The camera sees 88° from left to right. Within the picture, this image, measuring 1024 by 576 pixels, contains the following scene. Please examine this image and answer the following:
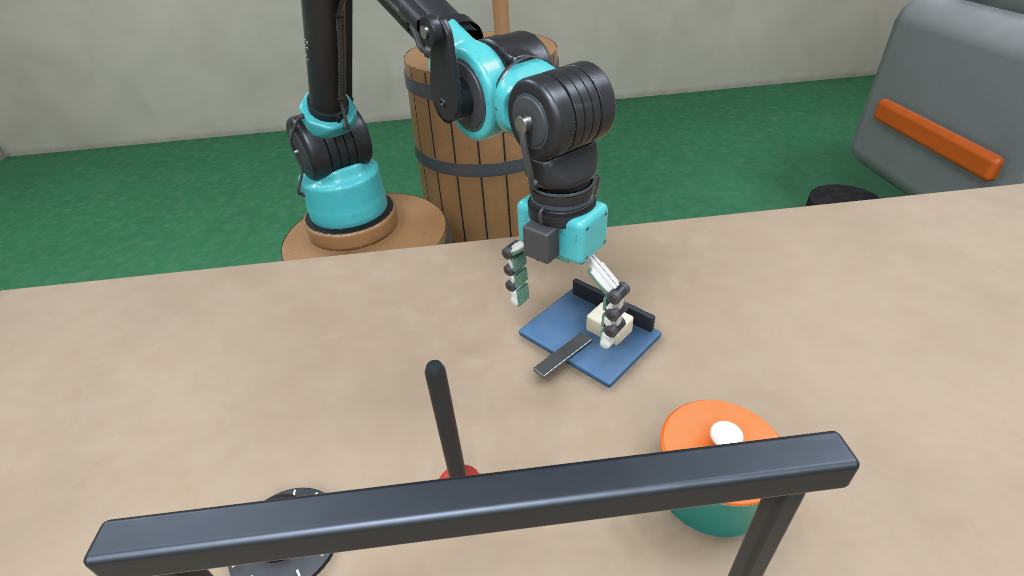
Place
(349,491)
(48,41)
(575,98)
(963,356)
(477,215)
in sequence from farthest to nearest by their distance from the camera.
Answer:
(48,41)
(477,215)
(963,356)
(575,98)
(349,491)

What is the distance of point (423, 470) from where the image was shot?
56.5 centimetres

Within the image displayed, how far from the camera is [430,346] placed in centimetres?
71.3

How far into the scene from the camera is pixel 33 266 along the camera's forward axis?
2.526 metres

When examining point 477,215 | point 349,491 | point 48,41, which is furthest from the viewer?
point 48,41

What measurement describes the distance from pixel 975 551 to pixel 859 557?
101mm

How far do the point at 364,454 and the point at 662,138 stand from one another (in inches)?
121.40

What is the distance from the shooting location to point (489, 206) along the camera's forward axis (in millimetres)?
1284

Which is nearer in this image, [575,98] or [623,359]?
[575,98]

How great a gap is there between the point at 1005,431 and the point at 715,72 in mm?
3767

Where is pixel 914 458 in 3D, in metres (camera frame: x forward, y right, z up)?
(0.542, 0.412, -0.174)

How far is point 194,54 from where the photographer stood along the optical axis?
338.9 centimetres

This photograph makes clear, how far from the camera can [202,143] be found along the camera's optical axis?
3640 mm

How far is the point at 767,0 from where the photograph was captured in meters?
3.532

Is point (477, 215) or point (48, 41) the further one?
point (48, 41)

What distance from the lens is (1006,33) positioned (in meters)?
1.530

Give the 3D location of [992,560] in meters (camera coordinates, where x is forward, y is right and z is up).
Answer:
(0.462, 0.418, -0.237)

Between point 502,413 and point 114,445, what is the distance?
1.482 ft

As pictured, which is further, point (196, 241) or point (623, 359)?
point (196, 241)

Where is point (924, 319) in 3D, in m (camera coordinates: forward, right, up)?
(0.698, 0.543, -0.041)

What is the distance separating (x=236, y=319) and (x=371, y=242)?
1.257 ft

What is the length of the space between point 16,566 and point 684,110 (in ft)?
12.433

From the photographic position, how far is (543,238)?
51.4cm
